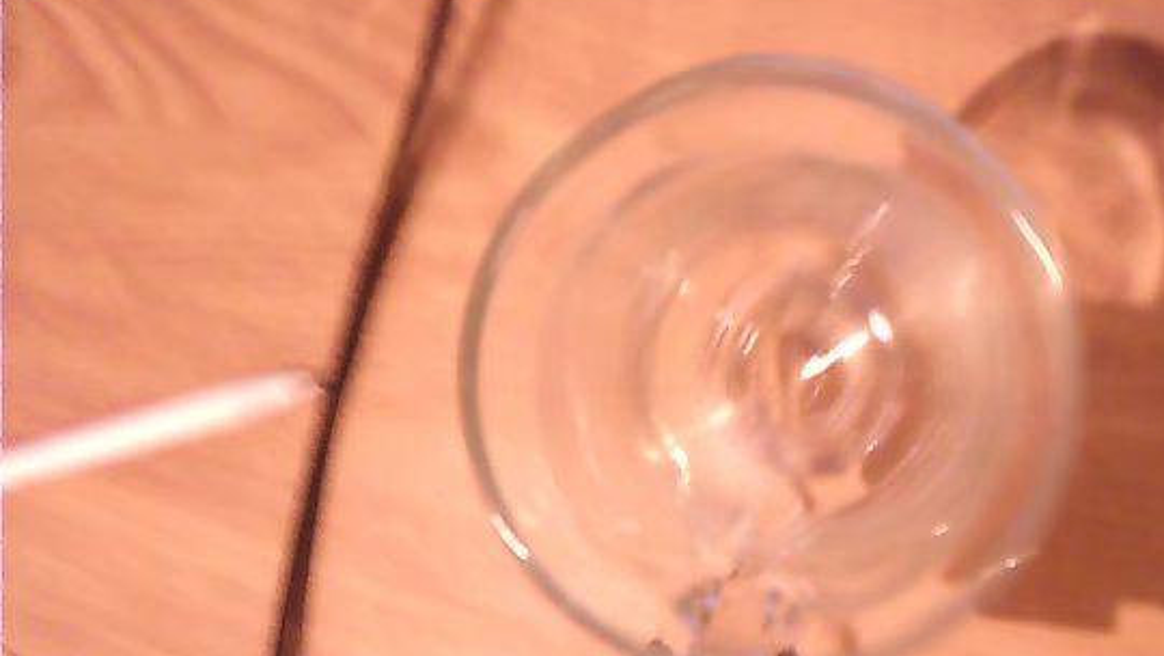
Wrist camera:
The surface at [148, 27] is 0.000 m above the tabletop.
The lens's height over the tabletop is 0.209 m.
